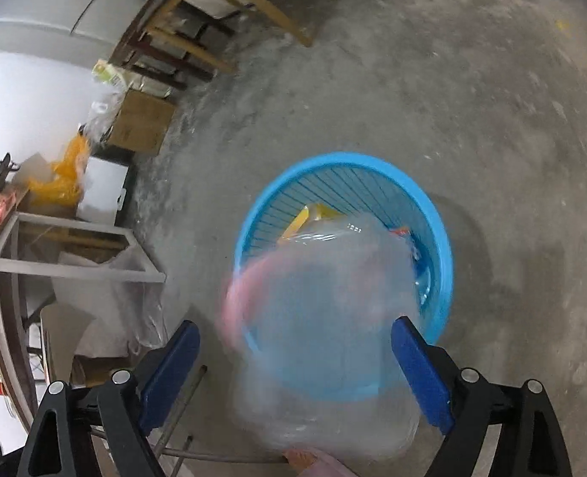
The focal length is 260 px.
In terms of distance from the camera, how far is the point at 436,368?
73 millimetres

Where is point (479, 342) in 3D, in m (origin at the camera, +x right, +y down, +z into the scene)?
(0.276, 0.149, 0.293)

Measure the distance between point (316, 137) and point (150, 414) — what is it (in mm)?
553

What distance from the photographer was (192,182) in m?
0.84

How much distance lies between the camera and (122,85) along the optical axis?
3.209 ft

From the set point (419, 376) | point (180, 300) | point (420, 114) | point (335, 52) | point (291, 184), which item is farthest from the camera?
point (180, 300)

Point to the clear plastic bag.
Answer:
[321, 334]

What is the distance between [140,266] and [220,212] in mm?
504

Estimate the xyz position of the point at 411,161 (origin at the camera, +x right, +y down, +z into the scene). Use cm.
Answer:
(19.8, -13.3, 40.0)

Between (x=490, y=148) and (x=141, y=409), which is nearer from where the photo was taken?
(x=141, y=409)

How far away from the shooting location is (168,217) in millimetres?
924

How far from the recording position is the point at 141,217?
1139 mm

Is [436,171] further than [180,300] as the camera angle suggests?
No

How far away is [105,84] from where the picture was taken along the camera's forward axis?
4.230 ft

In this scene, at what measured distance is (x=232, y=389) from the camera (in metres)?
0.60

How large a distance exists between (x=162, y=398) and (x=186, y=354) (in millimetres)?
23

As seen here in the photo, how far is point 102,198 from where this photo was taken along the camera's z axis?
120.2 centimetres

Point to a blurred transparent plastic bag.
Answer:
(321, 312)

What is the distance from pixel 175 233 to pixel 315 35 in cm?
79.3
